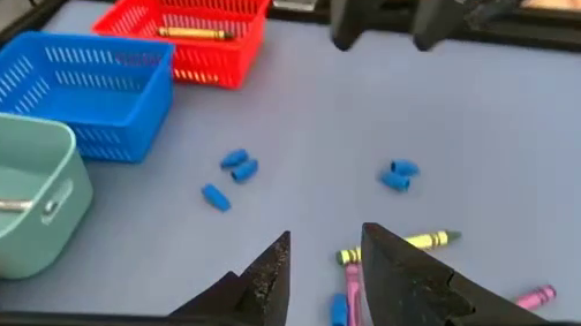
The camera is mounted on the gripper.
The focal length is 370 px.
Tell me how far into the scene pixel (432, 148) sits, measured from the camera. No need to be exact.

32 cm

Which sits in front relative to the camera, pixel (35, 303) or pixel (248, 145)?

pixel (35, 303)

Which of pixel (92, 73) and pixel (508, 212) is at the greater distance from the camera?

pixel (92, 73)

